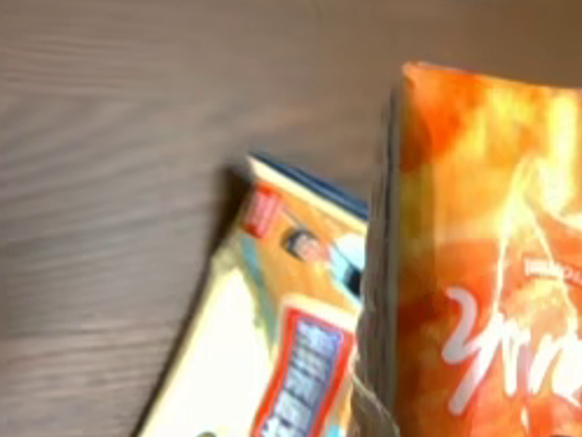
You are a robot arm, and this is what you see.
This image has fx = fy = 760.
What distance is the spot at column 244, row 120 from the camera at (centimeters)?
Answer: Looks like 47.7 cm.
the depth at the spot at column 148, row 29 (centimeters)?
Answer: 46.0 cm or so.
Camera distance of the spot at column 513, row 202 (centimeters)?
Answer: I'd say 8.5 cm.
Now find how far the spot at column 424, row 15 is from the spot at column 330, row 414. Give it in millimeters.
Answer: It's about 287 mm.
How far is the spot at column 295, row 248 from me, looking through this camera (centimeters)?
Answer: 42.0 cm from the camera.
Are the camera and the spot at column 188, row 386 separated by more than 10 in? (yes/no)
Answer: Yes.
